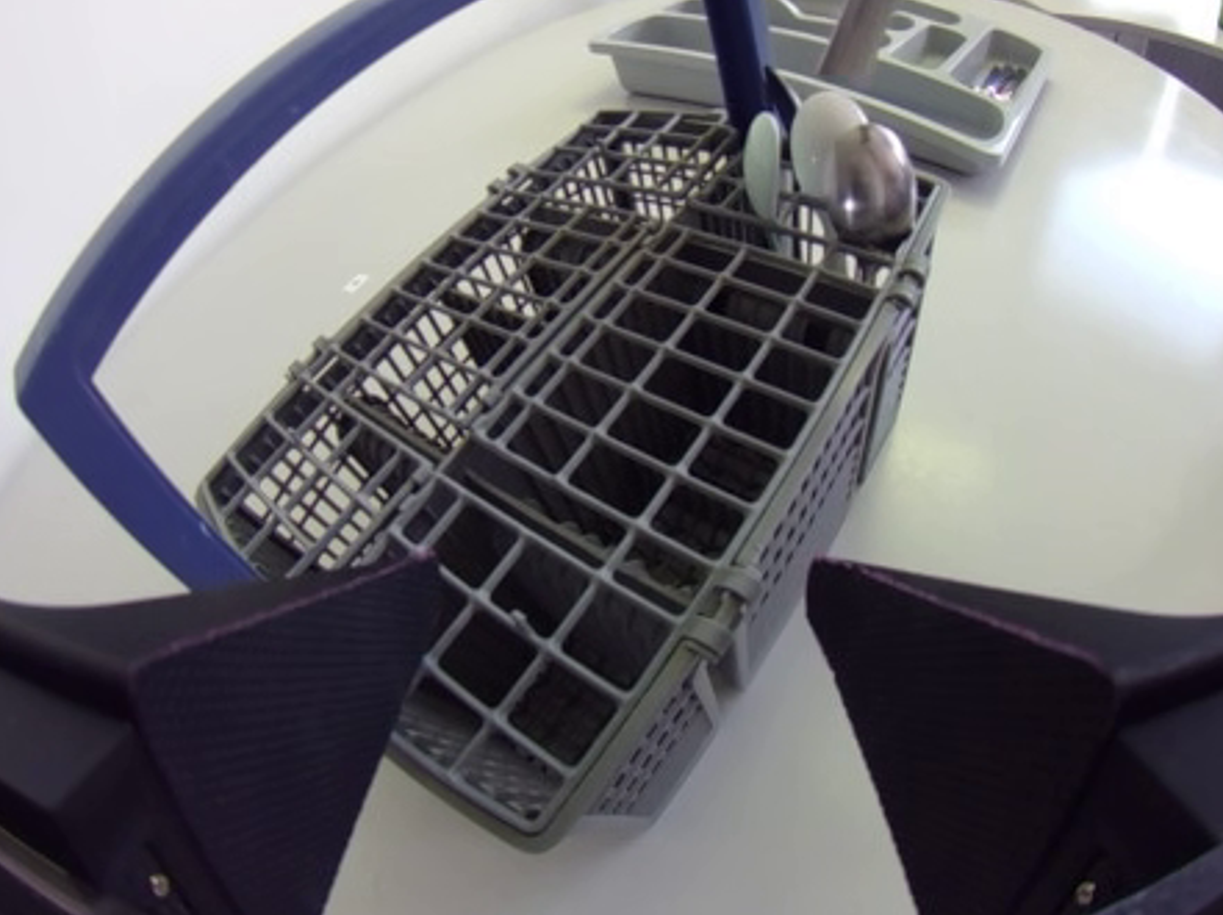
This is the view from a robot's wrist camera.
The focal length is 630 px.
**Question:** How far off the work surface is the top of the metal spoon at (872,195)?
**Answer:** Its top is 5.6 in up.

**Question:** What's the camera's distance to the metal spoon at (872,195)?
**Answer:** About 6.3 in from the camera.

